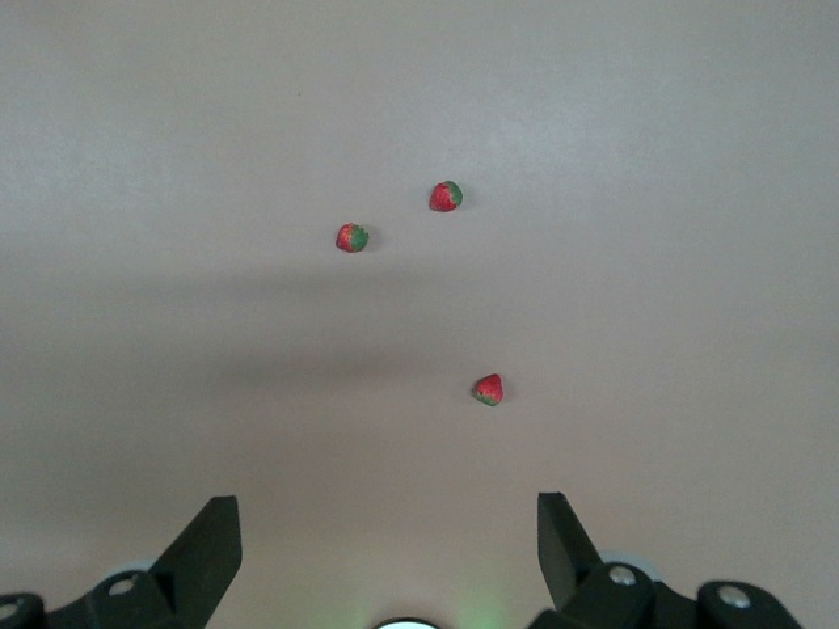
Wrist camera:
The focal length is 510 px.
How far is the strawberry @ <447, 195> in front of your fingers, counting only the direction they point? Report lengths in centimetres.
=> Approx. 38.6 centimetres.
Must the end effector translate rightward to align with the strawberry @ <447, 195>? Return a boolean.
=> True
